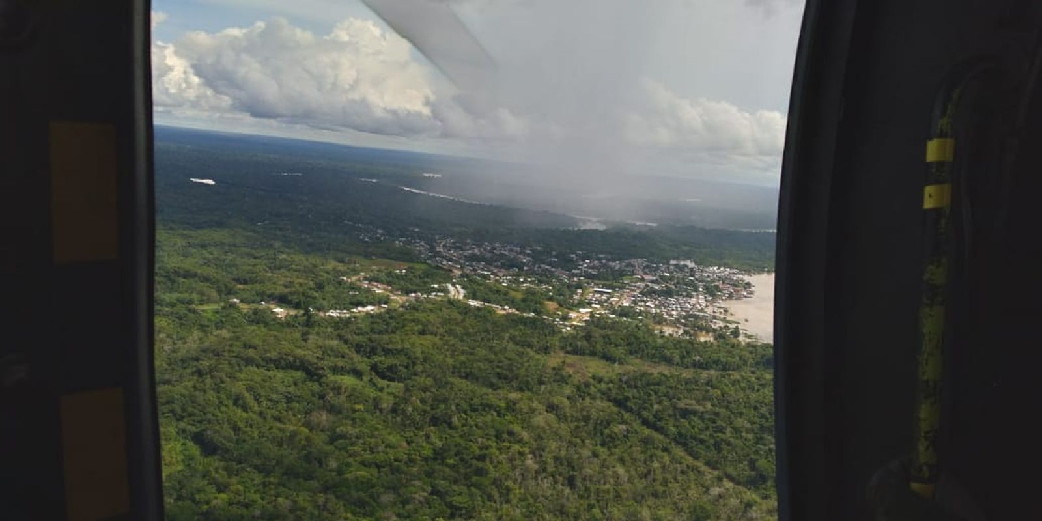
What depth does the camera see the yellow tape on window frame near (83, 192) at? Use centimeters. ~77.0 cm
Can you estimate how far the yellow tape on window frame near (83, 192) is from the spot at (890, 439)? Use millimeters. ~953 mm
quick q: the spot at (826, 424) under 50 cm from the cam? No
